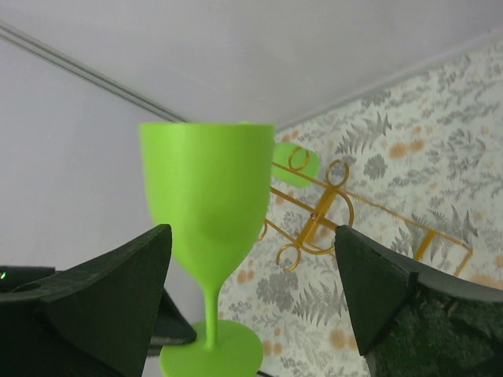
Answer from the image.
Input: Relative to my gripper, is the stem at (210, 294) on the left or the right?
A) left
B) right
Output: A)
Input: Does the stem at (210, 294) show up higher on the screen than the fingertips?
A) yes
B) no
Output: B)
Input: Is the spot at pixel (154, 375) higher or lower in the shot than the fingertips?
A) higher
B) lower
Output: B)
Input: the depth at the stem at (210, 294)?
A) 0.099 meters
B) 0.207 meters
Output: B)
